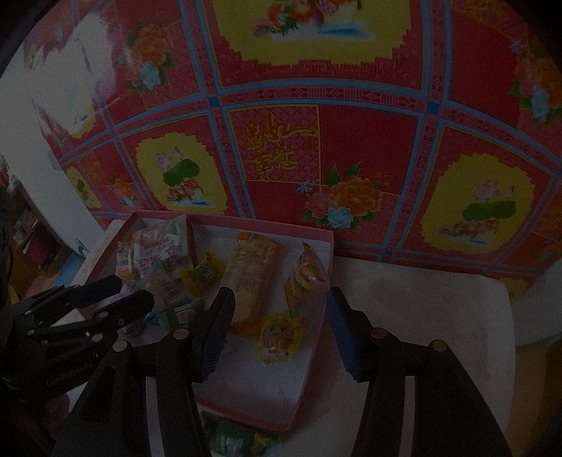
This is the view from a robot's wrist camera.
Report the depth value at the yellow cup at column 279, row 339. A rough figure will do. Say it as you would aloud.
Fifteen centimetres

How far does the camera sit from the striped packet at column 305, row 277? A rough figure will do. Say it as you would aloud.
Sixteen centimetres

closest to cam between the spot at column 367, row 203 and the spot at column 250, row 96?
The spot at column 250, row 96

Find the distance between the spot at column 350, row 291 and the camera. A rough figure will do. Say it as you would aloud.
Nineteen centimetres

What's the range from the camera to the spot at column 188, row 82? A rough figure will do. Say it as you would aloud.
Twelve centimetres

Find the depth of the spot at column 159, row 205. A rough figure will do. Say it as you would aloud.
Twenty-five centimetres

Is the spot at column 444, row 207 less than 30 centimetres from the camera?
Yes

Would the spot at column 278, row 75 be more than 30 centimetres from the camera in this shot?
No

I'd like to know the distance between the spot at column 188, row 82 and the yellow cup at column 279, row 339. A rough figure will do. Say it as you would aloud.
Twenty centimetres

